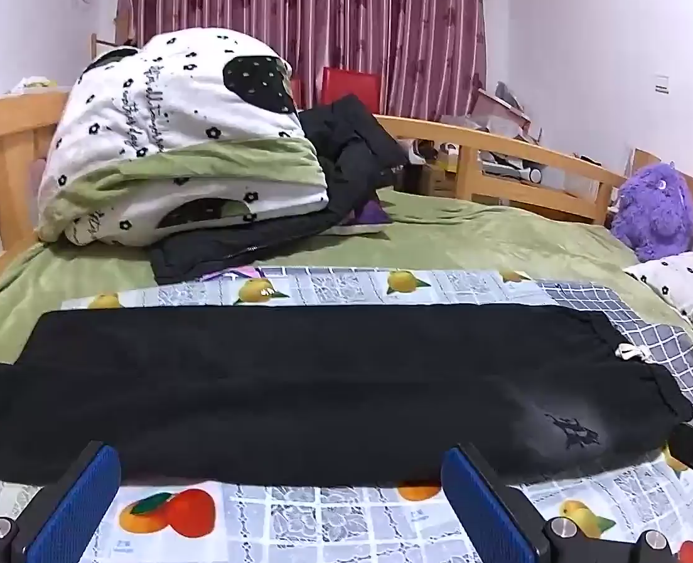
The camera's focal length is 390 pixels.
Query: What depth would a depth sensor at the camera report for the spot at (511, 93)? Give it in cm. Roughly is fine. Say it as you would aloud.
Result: two hundred four centimetres
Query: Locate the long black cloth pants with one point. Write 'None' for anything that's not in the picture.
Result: (289, 383)
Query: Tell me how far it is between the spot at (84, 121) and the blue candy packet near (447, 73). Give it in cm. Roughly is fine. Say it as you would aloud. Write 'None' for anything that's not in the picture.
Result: None
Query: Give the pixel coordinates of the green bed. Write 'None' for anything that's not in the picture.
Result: (477, 232)
